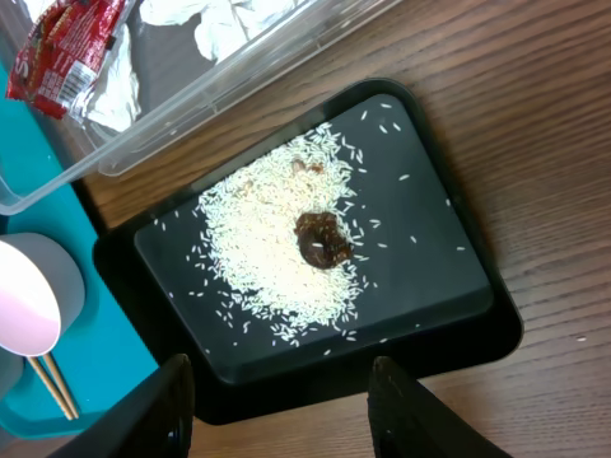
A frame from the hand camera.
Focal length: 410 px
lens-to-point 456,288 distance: 29.2 centimetres
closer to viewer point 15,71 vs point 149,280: point 15,71
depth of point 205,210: 32.2 centimetres
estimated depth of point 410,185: 27.6 centimetres
